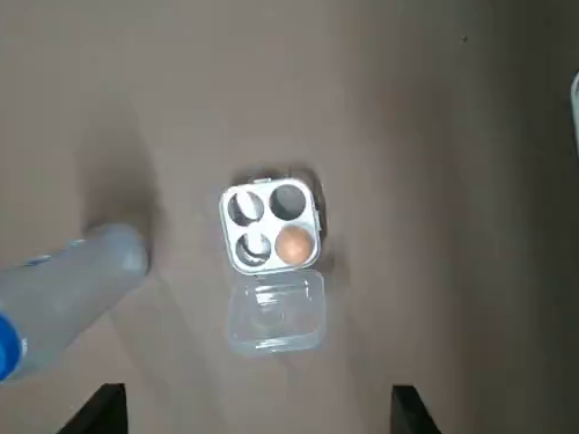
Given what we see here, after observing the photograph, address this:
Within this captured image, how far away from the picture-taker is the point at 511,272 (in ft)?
1.700

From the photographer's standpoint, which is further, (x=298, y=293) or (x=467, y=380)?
(x=467, y=380)

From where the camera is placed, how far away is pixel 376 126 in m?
0.500

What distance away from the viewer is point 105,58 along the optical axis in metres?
0.507

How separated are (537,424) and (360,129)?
43.2cm

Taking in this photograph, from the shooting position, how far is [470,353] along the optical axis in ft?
1.771

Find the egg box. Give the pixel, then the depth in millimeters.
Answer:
(269, 226), 503 millimeters

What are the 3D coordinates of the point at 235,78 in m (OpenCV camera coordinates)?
(-0.059, -0.152, 0.501)

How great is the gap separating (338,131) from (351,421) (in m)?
0.368

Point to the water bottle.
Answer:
[41,308]

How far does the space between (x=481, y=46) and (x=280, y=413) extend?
493mm

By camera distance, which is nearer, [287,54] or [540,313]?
[287,54]

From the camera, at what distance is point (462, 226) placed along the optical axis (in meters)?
0.513

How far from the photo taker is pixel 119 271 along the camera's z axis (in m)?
0.477

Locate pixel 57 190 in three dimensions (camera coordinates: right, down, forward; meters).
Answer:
(-0.280, -0.032, 0.540)

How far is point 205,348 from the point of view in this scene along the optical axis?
0.565m

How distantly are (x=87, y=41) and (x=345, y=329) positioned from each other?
1.462 ft

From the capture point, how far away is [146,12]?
495mm

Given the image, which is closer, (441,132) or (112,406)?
(112,406)
